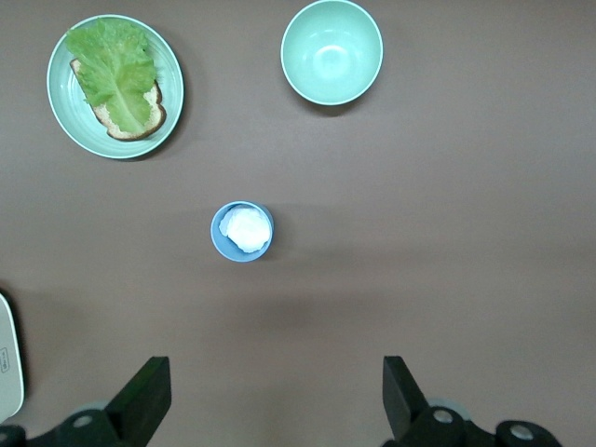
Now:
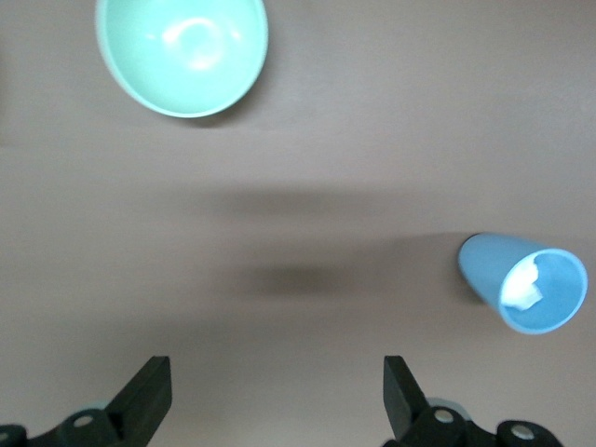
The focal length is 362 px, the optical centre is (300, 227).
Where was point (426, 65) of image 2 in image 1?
[484, 63]
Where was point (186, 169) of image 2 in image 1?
[321, 145]
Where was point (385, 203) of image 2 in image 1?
[460, 162]
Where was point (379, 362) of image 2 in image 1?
[463, 286]
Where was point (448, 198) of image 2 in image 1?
[507, 156]
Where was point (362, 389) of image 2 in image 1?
[451, 310]
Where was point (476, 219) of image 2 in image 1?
[530, 170]
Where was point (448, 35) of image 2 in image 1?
[498, 42]
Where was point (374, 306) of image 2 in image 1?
[457, 241]
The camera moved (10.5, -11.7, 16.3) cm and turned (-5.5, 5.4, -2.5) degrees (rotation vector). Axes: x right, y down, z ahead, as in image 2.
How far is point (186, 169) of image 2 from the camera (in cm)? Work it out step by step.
Same point in image 1: (321, 145)
Lens distortion: small
Corrected for the turn = (321, 145) rotated by (5.5, -5.4, 2.5) degrees = (291, 108)
Parallax in x = 291 - 186 = 105 px
Pixels from centre = 291 - 300 = -9 px
Depth = (focal length * move right - pixels from centre * move ahead) / parallax = (362 * 10.5 - (-9) * 16.3) / 105 = (3801 - (-146.7)) / 105 = 3947.7 / 105 = 37.6 cm
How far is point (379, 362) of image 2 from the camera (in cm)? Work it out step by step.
Same point in image 1: (463, 286)
Lens distortion: small
Corrected for the turn = (463, 286) rotated by (5.5, -5.4, 2.5) degrees = (420, 255)
Parallax in y = 255 - 362 = -107 px
Pixels from centre = 255 - 227 = 28 px
Depth = (focal length * move down - pixels from centre * move ahead) / parallax = (362 * (-11.7) - 28 * 16.3) / (-107) = (-4235.4 - 456.4) / (-107) = -4691.8 / (-107) = 43.8 cm
